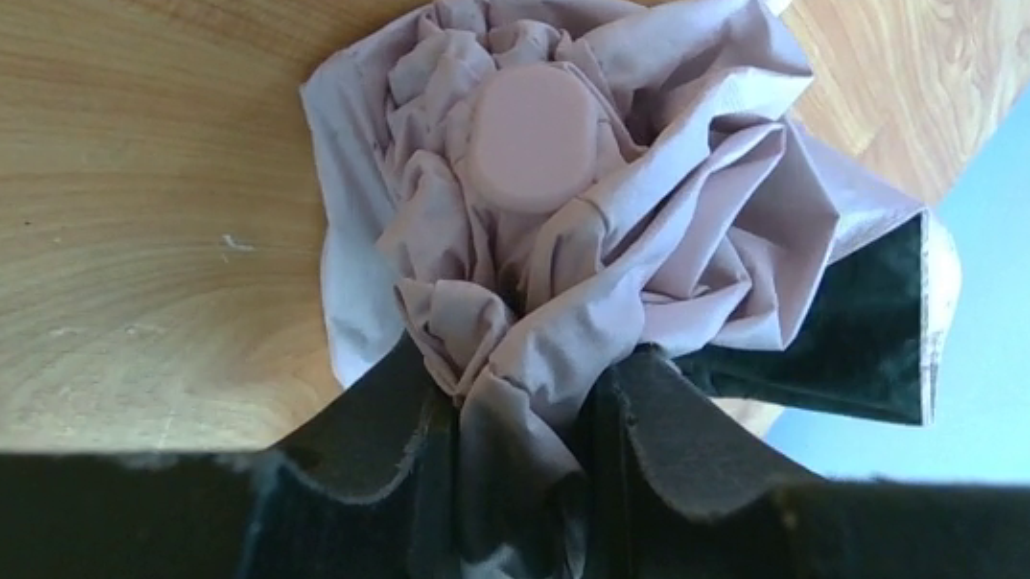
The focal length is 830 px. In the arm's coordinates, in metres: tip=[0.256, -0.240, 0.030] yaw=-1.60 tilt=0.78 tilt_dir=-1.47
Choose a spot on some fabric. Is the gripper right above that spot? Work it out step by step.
Fabric: pixel (676, 261)
Going straight down, the gripper lands at: (434, 213)
Error right in the image ≈ 0.006 m
Error up in the image ≈ 0.024 m (measured parallel to the ground, though from here the point appears below the landing spot)
Image right, in the arm's axes = (cos(yaw), sin(yaw)) = (cos(-1.60), sin(-1.60)) = (-0.029, -1.000)
Image up, in the arm's axes = (-sin(yaw), cos(yaw)) = (1.000, -0.029)
Move = error right × image right + error up × image up = 0.006 × (-0.029, -1.000) + 0.024 × (1.000, -0.029) = (0.024, -0.007) m
New position = tip + move = (0.256, -0.240) + (0.024, -0.007) = (0.280, -0.247) m
Length of the move = √(0.024² + (-0.007)²) = 0.025 m
Lined up (within 0.02 m)? 0.025 ≥ 0.02, so no
